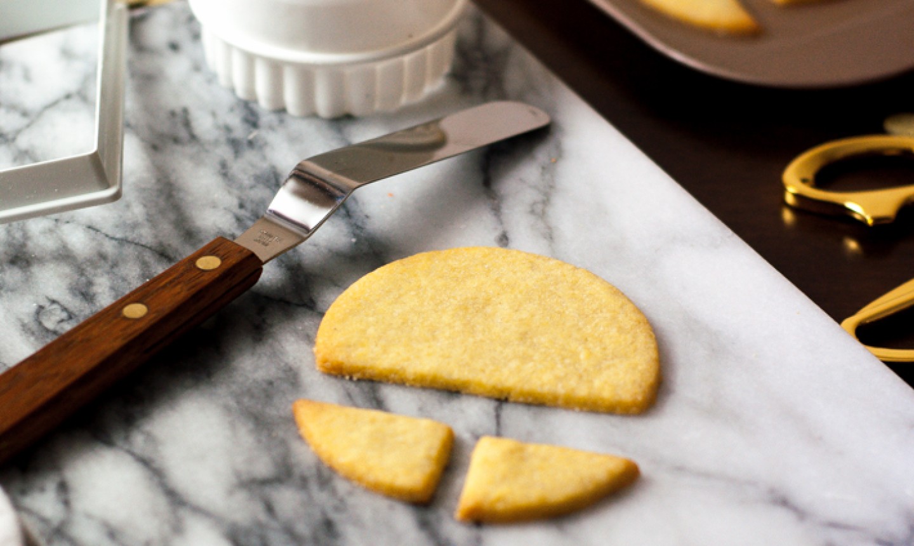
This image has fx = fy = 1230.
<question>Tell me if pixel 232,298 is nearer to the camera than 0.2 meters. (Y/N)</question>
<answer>N</answer>
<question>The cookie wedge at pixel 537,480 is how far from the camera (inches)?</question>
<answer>13.9 inches</answer>
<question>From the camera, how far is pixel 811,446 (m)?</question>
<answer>0.374 meters</answer>
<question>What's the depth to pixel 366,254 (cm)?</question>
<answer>43.3 centimeters</answer>
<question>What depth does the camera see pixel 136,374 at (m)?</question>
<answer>0.382 meters</answer>
